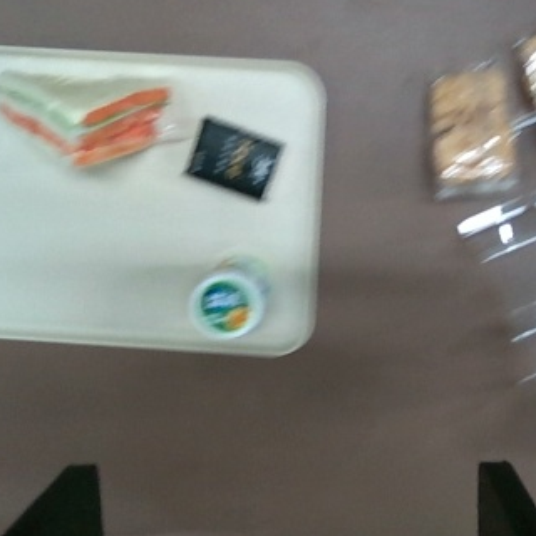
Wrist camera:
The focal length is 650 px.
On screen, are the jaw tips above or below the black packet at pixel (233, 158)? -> Below.
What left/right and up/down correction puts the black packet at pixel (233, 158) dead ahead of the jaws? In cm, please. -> Left 7.9 cm; up 7.8 cm.
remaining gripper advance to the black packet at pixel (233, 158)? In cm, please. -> Approx. 40.9 cm.
